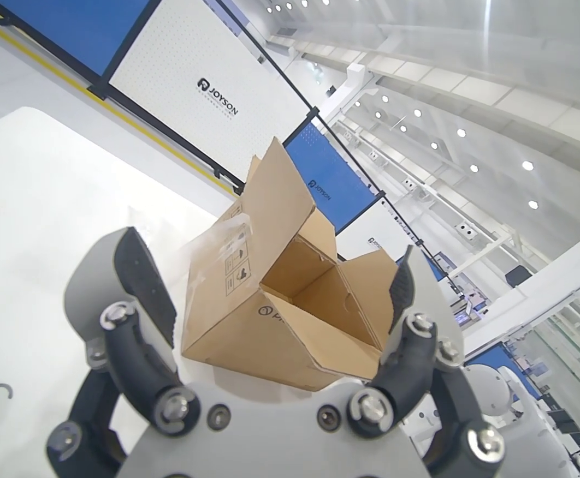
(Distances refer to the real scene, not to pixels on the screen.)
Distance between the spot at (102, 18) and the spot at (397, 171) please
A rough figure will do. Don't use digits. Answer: twenty-six feet
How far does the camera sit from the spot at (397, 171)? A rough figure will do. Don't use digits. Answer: twenty-six feet
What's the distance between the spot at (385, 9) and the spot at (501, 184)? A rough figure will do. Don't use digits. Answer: eighteen feet
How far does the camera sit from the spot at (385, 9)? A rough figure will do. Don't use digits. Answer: twenty feet
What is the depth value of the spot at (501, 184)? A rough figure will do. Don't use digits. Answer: twenty-three feet
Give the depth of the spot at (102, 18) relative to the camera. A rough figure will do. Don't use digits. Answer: five feet
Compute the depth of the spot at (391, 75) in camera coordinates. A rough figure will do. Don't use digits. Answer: twenty-three feet
